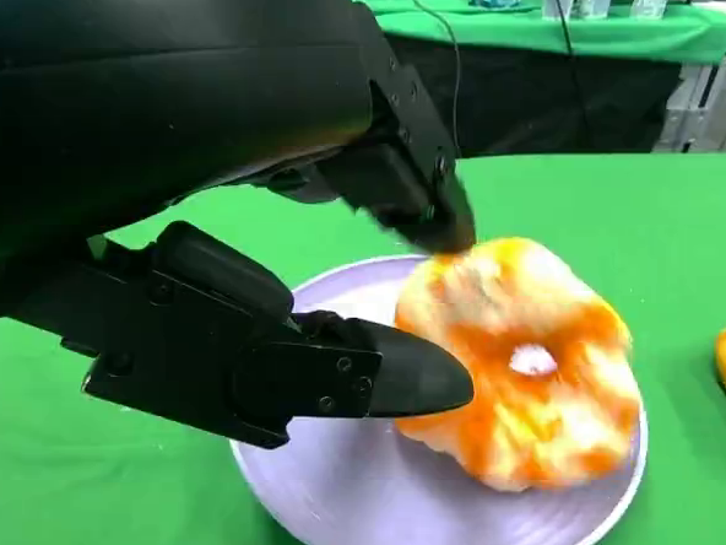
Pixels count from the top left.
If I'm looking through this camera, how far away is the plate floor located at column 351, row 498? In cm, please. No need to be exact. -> About 21 cm
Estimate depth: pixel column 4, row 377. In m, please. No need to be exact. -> About 0.28 m
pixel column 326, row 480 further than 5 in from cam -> Yes
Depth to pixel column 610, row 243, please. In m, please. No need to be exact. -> About 0.37 m
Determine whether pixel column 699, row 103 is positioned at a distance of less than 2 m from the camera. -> Yes
